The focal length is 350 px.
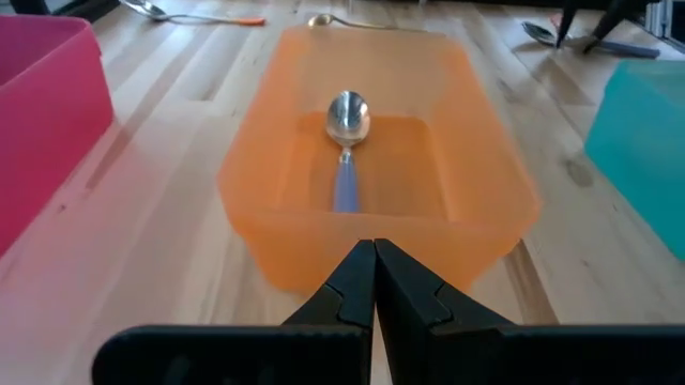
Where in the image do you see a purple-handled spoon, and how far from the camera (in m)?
(344, 144), 0.256 m

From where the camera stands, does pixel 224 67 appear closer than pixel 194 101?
No

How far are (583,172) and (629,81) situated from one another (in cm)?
6.6

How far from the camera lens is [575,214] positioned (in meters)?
0.225

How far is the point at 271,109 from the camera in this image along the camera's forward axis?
0.676 ft

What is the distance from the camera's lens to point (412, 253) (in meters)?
0.144

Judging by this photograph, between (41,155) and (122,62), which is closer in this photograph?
(41,155)

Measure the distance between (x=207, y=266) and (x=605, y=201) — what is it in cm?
25.9

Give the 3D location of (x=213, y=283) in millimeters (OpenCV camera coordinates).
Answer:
(-67, 45, 177)

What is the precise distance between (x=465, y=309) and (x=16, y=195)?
23.6 centimetres

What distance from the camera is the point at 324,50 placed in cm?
26.0

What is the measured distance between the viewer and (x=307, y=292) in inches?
6.89

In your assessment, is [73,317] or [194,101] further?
[194,101]

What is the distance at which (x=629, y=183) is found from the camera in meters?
0.232

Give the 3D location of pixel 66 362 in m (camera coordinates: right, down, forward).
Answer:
(-0.119, 0.071, 0.147)

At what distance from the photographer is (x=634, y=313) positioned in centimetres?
17.6

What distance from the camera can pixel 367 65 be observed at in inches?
10.60

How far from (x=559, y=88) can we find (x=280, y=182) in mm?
305
